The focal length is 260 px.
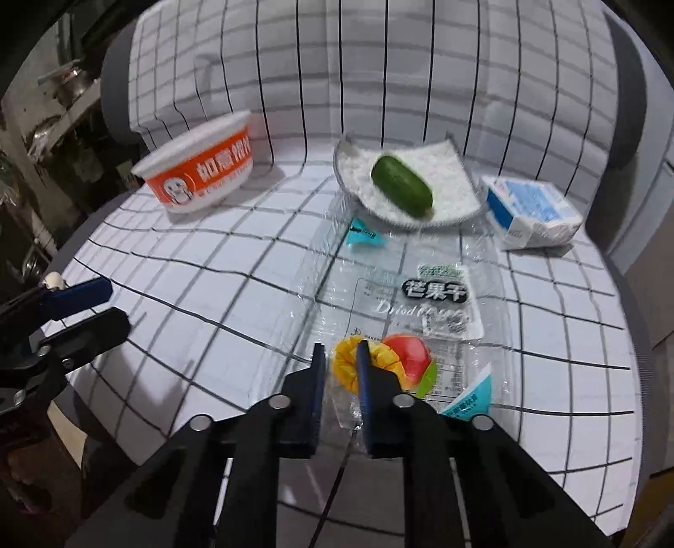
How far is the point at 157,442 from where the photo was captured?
0.102 metres

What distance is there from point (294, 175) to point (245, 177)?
5.9 cm

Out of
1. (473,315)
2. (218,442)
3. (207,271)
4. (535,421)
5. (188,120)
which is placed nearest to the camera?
(218,442)

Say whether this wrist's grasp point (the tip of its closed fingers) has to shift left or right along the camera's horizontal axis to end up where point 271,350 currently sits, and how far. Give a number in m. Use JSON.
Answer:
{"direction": "left", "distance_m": 0.040}

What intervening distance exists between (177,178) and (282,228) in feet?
0.379

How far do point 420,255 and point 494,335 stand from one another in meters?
0.080

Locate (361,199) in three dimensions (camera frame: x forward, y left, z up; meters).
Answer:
(0.196, -0.017, 0.069)

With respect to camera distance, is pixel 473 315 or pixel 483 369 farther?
pixel 473 315

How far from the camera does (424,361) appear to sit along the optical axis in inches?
4.73

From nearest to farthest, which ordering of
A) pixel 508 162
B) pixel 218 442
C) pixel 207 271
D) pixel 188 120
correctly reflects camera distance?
pixel 218 442
pixel 207 271
pixel 508 162
pixel 188 120

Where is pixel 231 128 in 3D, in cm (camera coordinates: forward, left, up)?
(19.1, 9.9, 14.5)

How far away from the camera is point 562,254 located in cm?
18.7

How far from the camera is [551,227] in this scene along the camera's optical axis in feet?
0.565

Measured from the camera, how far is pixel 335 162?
199 millimetres

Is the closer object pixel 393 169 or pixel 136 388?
pixel 136 388

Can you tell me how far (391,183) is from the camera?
19.3cm

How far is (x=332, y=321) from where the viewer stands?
15.4 centimetres

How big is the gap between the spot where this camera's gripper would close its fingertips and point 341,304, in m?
0.040

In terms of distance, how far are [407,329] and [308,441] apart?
4.01 inches

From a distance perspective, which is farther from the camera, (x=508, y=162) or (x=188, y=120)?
(x=188, y=120)

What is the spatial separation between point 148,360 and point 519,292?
0.267m

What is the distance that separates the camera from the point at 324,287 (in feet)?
0.551

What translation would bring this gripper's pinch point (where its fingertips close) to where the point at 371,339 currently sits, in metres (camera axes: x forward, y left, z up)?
(0.017, -0.017, 0.007)

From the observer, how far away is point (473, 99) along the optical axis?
18.8 centimetres

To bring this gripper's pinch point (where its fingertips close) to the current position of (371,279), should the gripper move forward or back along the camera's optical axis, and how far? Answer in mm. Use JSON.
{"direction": "forward", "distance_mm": 43}

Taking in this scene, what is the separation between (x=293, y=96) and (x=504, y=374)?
0.326 meters

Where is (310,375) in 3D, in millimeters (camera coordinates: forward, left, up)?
(90, 11, -32)
